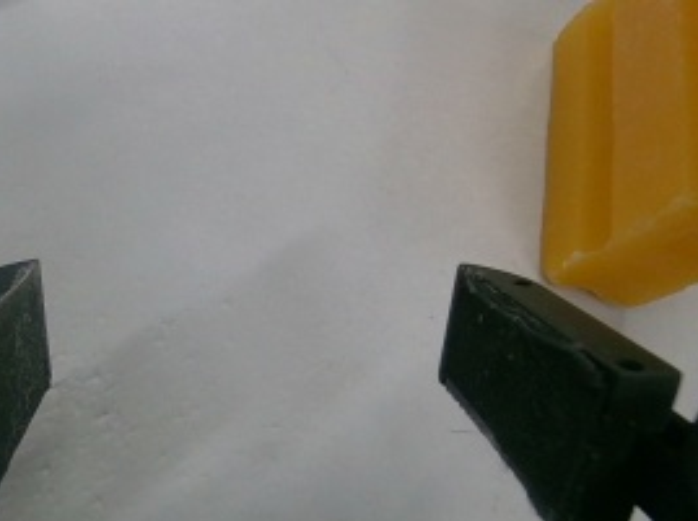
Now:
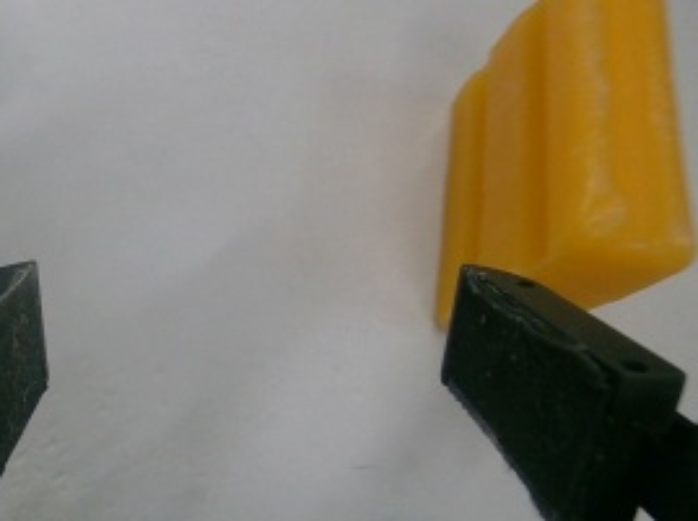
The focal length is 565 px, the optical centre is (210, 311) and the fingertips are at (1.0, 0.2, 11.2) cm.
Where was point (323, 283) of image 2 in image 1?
[414, 221]
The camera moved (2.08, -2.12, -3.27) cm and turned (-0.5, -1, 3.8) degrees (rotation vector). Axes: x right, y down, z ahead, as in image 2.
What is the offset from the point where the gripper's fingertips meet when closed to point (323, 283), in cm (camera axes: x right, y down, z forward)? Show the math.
In image 1: (414, 221)
Lens distortion: small
Corrected for the turn = (414, 221) rotated by (0.5, 1, -3.8) degrees = (419, 202)
Disparity in x = 419 - 323 = 96 px
Pixels from centre = 419 - 210 = 209 px
Depth = (focal length × move right - pixels from centre × move ahead) / disparity = (565 × 2.08 - 209 × (-3.27)) / 96 = (1175.2 - (-683.43)) / 96 = 1858.63 / 96 = 19.4 cm
Right of the camera = (x - centre x) × depth / focal length = (323 - 210) × 19.4 / 565 = 3.9 cm
Down from the camera = (y - centre y) × depth / focal length = (283 - 311) × 19.4 / 565 = -1.0 cm
From the fingertips = (right, down, depth) - fingertips = (3.9, -1.0, 19.4) - (1.0, 0.2, 11.2) = (2.9, -1.2, 8.2) cm
Would closing now pinch that exact spot? no
